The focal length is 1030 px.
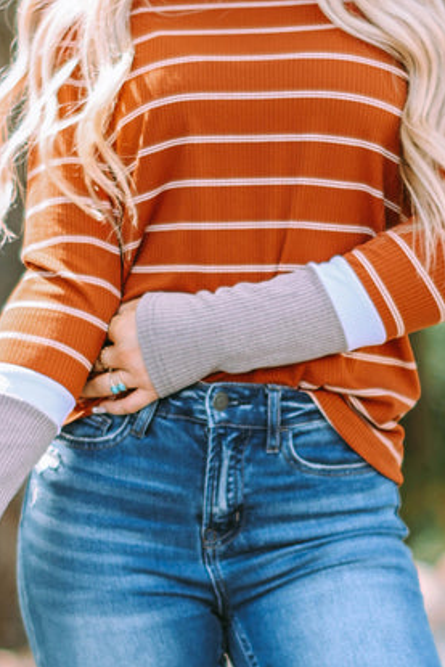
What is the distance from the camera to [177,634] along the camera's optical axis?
4.94ft

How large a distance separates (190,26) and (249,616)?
890 millimetres

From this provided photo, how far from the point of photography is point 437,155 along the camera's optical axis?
151 centimetres

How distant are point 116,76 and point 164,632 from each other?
2.71 ft

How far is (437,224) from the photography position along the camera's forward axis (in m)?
1.51

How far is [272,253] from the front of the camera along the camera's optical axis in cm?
156

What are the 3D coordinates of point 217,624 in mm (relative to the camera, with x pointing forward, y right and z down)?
(1543, -7, 432)

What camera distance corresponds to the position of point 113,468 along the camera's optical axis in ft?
4.98

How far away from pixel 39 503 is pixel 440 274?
0.70 meters

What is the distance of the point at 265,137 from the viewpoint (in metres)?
1.53

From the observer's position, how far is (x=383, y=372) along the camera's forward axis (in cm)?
158

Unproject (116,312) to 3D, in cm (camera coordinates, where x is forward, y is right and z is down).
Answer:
(160, -16, -3)

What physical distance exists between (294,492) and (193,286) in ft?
1.14

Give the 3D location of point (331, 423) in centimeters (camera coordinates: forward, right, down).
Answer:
(150, 16, 13)

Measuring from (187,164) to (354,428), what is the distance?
46 cm

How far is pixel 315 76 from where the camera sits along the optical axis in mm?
1522

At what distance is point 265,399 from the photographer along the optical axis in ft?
4.93

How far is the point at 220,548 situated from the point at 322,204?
0.52 metres
